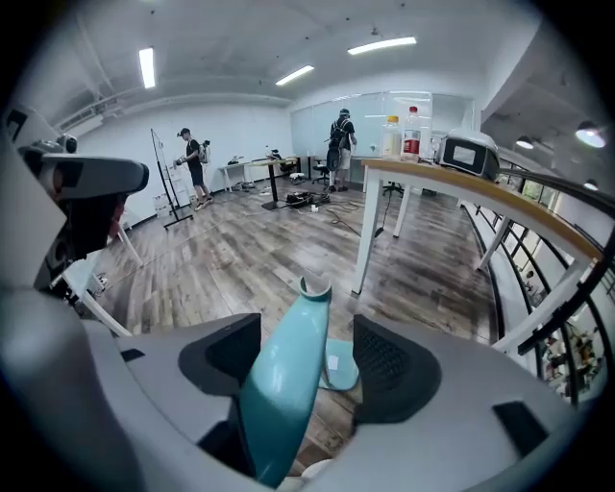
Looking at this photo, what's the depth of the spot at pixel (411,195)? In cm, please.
279.9 centimetres
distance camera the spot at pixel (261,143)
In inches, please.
164.4 inches
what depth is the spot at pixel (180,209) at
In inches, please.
118.8 inches
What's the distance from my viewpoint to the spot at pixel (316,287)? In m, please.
0.958 metres
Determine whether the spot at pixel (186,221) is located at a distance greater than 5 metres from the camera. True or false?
False
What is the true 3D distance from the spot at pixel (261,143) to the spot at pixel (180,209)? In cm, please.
325.7 centimetres
